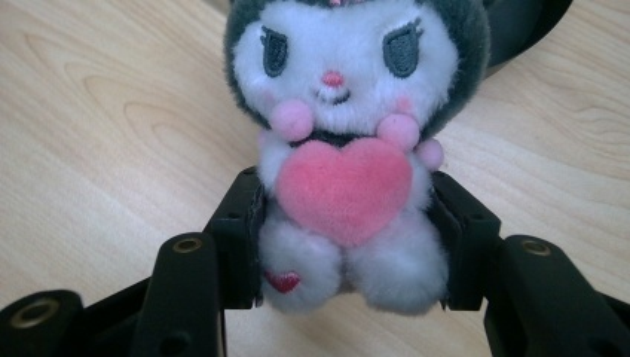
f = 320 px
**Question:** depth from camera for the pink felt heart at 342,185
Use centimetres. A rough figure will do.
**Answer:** 6 cm

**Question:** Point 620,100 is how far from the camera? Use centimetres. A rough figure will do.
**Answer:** 19 cm

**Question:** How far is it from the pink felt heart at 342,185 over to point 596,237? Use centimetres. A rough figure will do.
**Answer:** 20 cm

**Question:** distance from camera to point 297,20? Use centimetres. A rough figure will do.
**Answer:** 7 cm

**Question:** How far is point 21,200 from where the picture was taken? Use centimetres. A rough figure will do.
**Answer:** 18 cm

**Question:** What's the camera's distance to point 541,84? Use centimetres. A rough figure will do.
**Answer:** 19 cm

